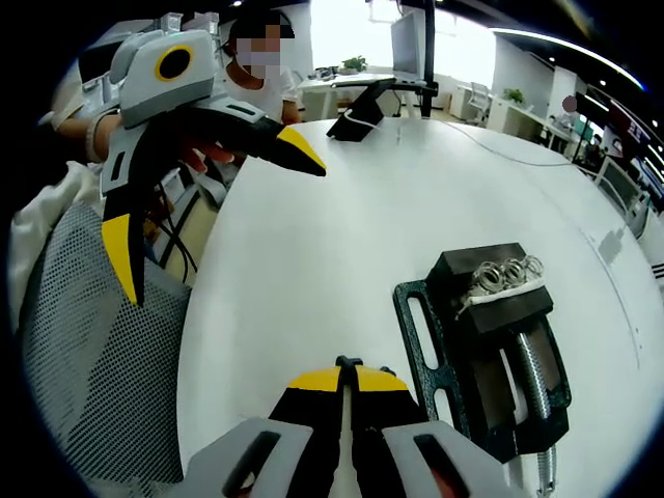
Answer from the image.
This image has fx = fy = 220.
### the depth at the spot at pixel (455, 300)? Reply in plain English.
Looks like 12.9 centimeters.

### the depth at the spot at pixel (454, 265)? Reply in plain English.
Looks like 12.7 centimeters.

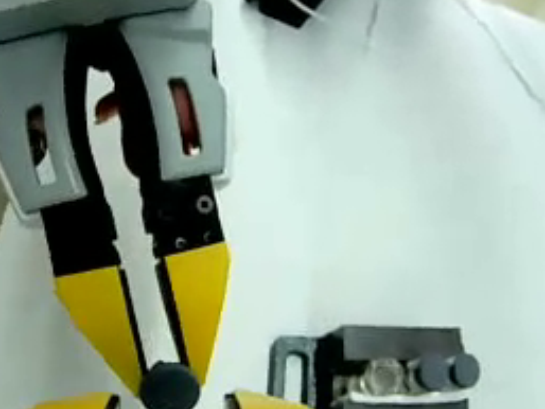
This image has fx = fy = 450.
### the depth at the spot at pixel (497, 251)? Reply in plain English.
Looks like 34.3 centimeters.

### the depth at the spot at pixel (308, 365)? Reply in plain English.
Looks like 25.6 centimeters.

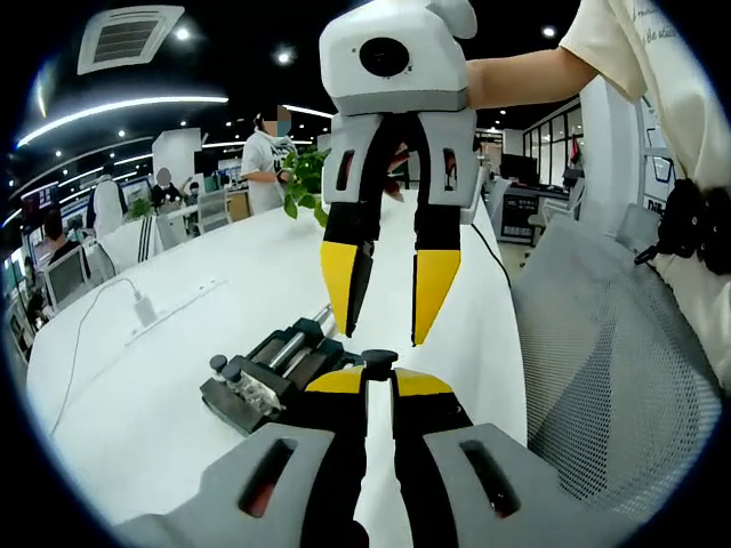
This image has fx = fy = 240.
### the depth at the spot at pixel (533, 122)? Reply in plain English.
Looks like 413.4 centimeters.

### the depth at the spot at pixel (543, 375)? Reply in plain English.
Looks like 20.8 centimeters.

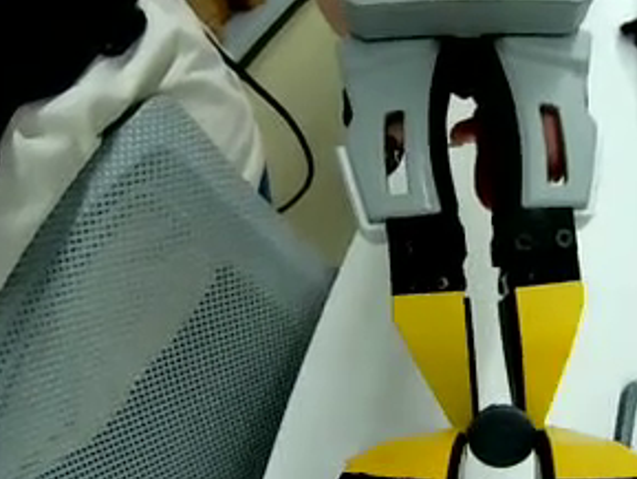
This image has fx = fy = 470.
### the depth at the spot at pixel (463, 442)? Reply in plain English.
Looks like 10.0 centimeters.

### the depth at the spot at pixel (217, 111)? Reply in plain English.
Looks like 26.7 centimeters.

